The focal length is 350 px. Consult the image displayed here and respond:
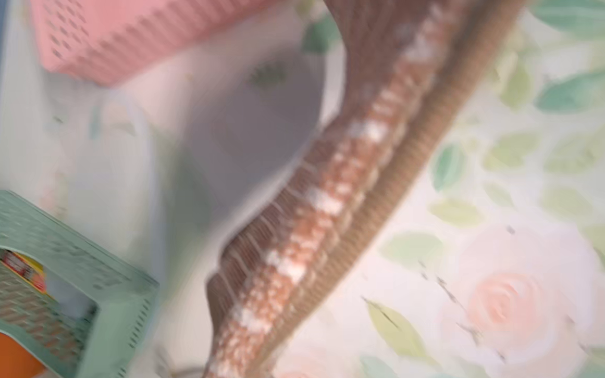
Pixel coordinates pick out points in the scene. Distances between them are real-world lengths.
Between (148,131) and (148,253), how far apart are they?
5.00 inches

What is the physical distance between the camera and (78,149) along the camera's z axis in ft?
1.241

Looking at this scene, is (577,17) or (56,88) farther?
(56,88)

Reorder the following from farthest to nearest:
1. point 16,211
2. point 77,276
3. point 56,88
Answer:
1. point 56,88
2. point 16,211
3. point 77,276

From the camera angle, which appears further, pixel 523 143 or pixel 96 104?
pixel 96 104

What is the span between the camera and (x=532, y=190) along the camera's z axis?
12.07 inches

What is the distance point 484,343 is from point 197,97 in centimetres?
32.0

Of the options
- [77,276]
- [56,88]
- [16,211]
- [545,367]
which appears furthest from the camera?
[56,88]

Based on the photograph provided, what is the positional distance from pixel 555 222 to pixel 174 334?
337 mm

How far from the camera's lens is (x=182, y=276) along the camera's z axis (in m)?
0.349

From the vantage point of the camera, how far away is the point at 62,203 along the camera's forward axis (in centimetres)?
38.0

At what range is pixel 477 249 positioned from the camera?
12.21 inches

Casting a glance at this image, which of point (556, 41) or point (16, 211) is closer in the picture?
point (556, 41)

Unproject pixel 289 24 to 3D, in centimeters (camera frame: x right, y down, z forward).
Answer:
(-1.5, -14.4, 33.8)

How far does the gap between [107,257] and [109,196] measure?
68 millimetres

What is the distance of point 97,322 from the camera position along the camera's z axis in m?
0.256

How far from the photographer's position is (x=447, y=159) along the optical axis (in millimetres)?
315

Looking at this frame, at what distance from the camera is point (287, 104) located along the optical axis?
13.26 inches

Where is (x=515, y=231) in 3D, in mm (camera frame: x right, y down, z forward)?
(153, 30, 307)

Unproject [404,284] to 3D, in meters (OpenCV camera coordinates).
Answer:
(0.080, 0.075, 0.317)

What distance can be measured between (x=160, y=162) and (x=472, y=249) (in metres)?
0.295

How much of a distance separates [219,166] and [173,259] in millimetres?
106

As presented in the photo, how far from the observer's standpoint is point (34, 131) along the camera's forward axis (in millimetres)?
392
